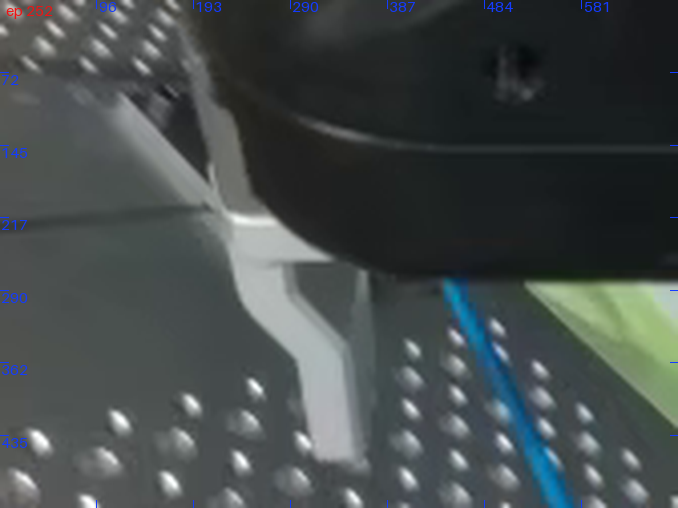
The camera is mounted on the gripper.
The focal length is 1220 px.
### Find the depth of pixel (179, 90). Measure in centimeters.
42.0 cm

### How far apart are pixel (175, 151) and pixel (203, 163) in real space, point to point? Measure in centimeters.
0.9 cm

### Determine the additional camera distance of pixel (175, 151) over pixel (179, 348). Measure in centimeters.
6.7 cm

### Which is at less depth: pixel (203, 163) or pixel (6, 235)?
Pixel (6, 235)

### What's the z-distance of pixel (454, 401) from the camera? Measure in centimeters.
34.1 cm

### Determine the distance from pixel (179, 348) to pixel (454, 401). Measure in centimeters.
7.8 cm

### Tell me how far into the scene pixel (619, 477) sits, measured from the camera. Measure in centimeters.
34.3 cm

